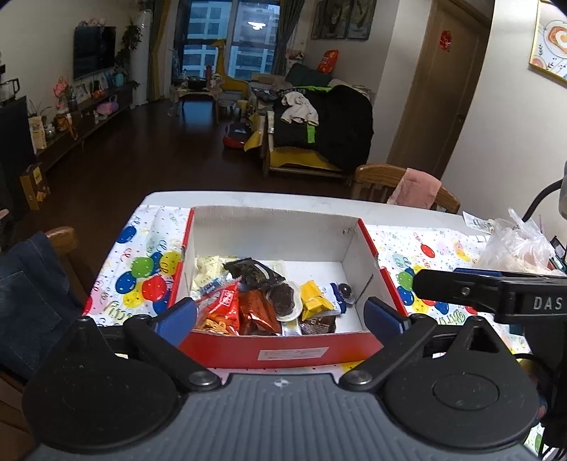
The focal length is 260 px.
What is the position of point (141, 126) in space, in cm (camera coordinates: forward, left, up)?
(287.9, 180.0, 142.0)

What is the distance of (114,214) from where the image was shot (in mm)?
1577

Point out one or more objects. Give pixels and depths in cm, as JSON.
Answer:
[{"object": "balloon-print desk", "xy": [142, 273], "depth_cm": 40.4}, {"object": "red-and-white cardboard box", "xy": [284, 349], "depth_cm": 27.8}]

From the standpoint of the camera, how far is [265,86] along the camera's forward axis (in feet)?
11.823

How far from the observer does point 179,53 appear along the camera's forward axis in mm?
3689

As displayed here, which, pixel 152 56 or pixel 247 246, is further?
pixel 152 56

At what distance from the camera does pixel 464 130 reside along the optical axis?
40.81 inches

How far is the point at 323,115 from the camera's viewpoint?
1.834 metres

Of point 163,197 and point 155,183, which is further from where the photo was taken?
point 155,183

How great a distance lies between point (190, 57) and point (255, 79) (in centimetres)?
133.3

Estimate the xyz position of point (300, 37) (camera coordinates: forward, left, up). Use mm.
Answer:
(3662, -351, 3452)

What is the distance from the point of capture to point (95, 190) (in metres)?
1.750

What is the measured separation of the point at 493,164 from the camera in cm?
88.3

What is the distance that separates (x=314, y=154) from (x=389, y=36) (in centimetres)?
123.5

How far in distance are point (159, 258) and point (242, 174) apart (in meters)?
1.859

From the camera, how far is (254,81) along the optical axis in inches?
157.29

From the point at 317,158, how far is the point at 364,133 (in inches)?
17.33

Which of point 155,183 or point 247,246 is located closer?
point 247,246
